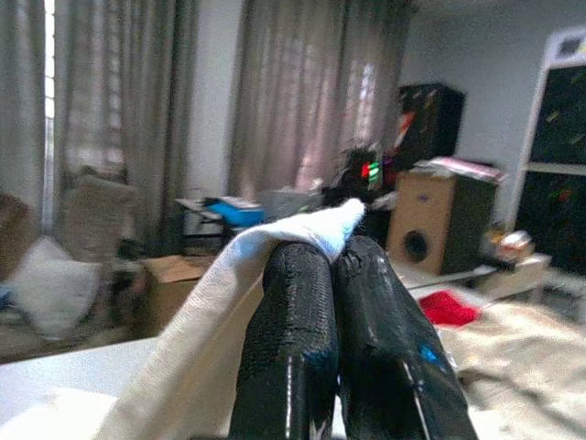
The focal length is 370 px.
Q: What's the camera's distance to the spot at column 548, row 386? Reply in plain English.
A: The camera is separated from the spot at column 548, row 386 by 55.3 centimetres.
Q: How far is the spot at column 345, row 286 to the spot at column 529, row 373? Reply in plain English.
A: The segment joining the spot at column 345, row 286 and the spot at column 529, row 373 has a length of 63.8 centimetres.
Q: Of the spot at column 290, row 222 and the spot at column 295, row 289, which lies nearer to the camera? Reply in plain English.
A: In the depth comparison of the spot at column 290, row 222 and the spot at column 295, row 289, the closer one is the spot at column 295, row 289.
Q: Please estimate how far the spot at column 548, row 386 lies from the spot at column 295, row 289. Reply in plain English.
A: In the real scene, the spot at column 548, row 386 and the spot at column 295, row 289 are separated by 65.2 centimetres, point to point.
Q: Estimate the real-world distance between the spot at column 290, row 222 and the spot at column 274, row 249. Reply in plain English.
A: A straight line from the spot at column 290, row 222 to the spot at column 274, row 249 would be 0.8 centimetres long.
Q: Depth estimate for the spot at column 529, row 373, please. Reply in plain English.
A: Measured from the camera, the spot at column 529, row 373 is 56.7 centimetres away.
Q: Please tell me the depth of the spot at column 339, row 393 as seen from the camera. Reply in plain English.
A: Seen from the camera, the spot at column 339, row 393 lies at a depth of 6.8 centimetres.
